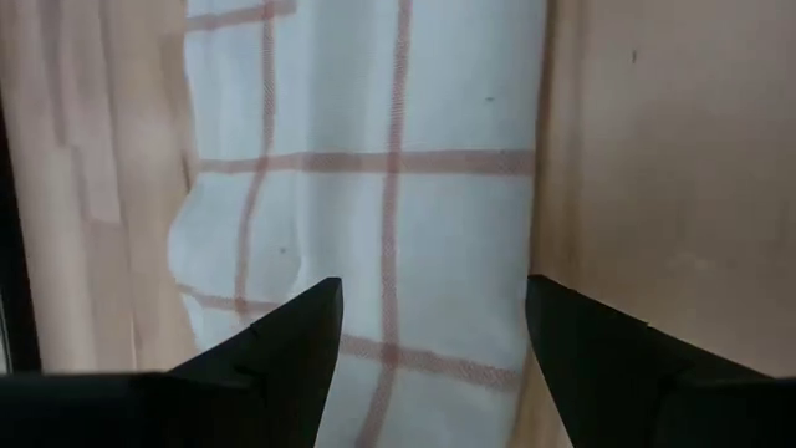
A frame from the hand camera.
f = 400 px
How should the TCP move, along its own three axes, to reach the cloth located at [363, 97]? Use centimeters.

The cloth located at [363, 97] is 2.4cm to the left, 5.0cm up and 6.1cm forward.

